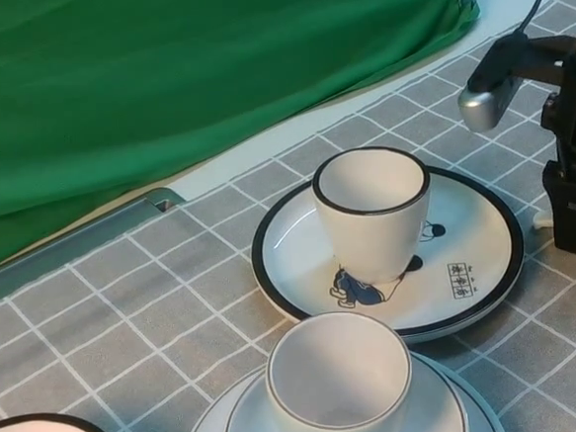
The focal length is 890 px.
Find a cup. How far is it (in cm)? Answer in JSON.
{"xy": [340, 364], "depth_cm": 46.8}
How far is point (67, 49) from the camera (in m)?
0.638
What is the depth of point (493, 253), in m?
0.620
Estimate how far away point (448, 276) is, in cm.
61.6
